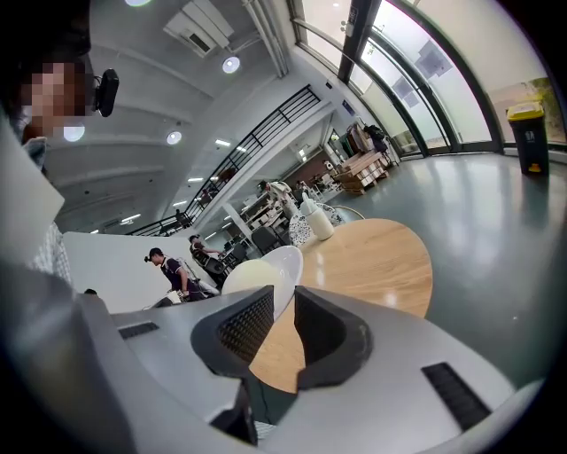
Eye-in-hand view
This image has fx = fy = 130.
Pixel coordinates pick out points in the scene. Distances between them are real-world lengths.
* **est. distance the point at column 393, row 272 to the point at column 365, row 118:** 3.78 metres
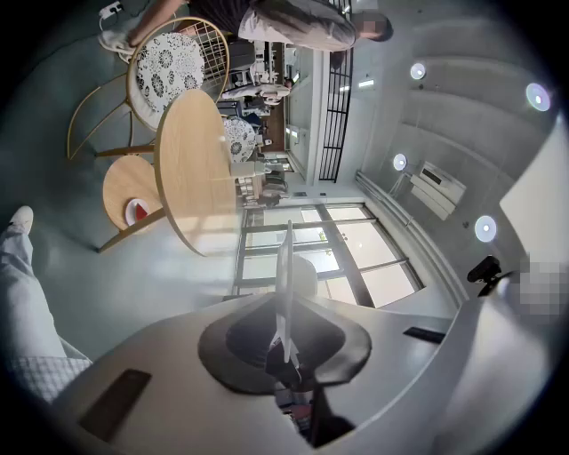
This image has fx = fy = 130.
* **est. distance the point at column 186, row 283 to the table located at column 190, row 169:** 1.48 metres
